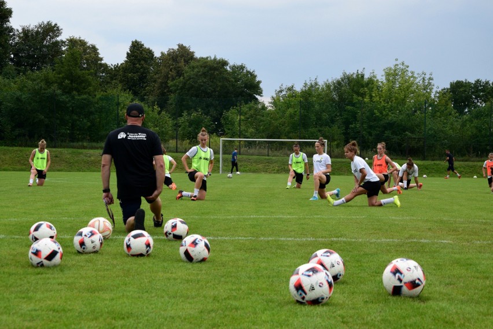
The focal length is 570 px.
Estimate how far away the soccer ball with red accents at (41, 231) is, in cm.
778.7
